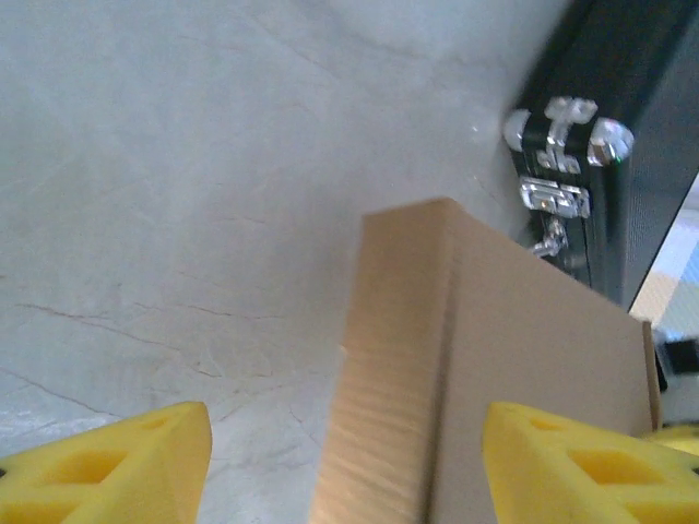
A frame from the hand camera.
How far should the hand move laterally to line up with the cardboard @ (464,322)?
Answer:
Right: 0.037 m
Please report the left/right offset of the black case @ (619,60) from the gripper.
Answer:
Right: 0.140 m
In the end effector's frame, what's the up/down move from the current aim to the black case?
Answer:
Up: 0.070 m
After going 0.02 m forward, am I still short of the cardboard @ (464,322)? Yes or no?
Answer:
Yes
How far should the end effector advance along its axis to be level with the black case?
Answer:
Approx. 0.171 m
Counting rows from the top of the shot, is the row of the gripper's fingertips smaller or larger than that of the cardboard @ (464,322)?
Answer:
Larger
